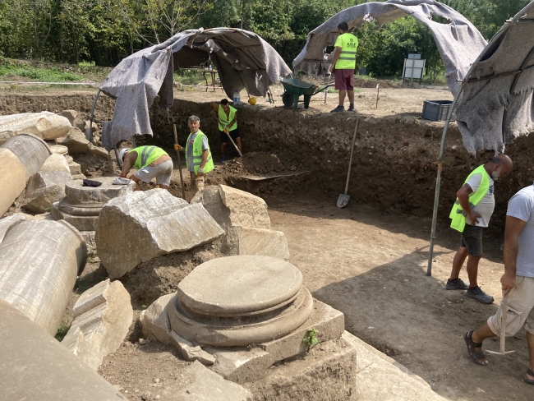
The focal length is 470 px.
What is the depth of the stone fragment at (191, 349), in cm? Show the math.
Endpoints: (169, 336), (214, 362)
Real span ≈ 37.1 cm
Span in pixels = √((214 − 169)² + (362 − 336)²) = 52 px
Depth = focal length × real span ÷ span in pixels = 470 × 37.1 ÷ 52 = 335.3 cm
